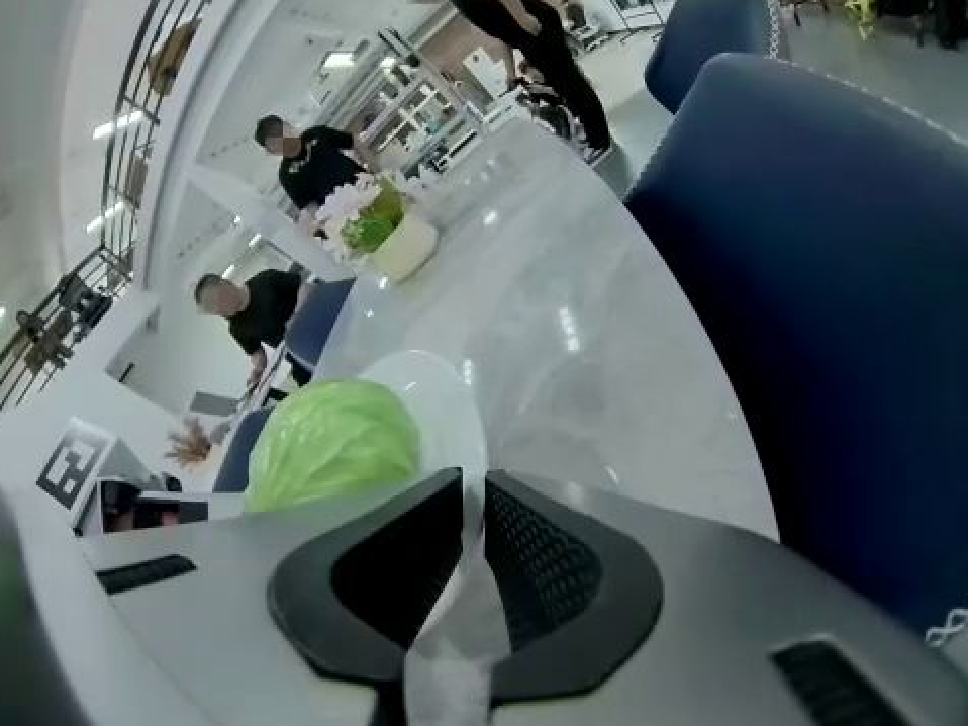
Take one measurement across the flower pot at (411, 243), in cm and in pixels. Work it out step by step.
Real span ≈ 11.9 cm
Opposite edges: (382, 271), (430, 223)
Apparent span = sqrt((430 - 382)^2 + (271 - 223)^2) = 68 px
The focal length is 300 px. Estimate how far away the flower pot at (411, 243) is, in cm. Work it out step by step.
Distance = focal length * real span / apparent span = 300 * 11.9 / 68 = 52.5 cm
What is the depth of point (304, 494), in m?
0.102
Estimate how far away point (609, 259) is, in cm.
22.6
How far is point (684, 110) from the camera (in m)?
0.185
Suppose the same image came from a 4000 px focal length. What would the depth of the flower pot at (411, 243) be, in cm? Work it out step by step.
Distance = focal length * real span / apparent span = 4000 * 11.9 / 68 = 700.0 cm
